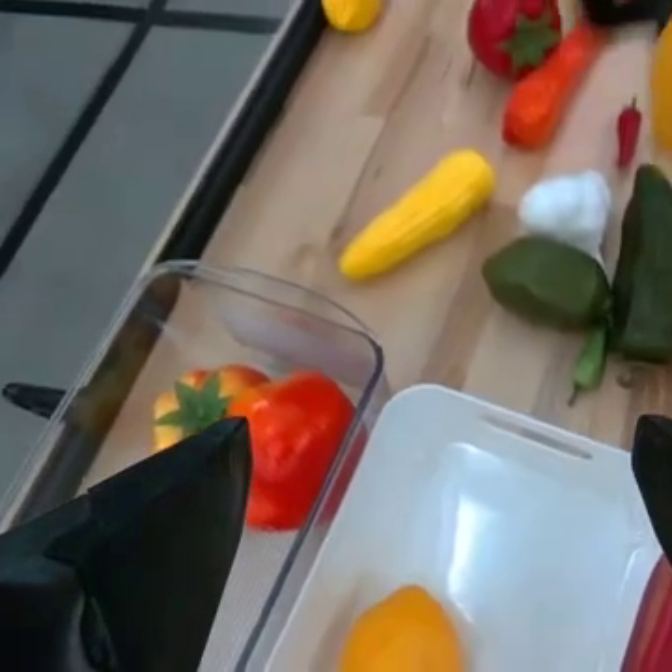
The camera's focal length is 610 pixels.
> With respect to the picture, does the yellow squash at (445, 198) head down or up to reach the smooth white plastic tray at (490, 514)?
Down.
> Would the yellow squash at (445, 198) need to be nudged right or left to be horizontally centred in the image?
Left.
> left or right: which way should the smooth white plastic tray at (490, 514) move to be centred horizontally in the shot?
Left.
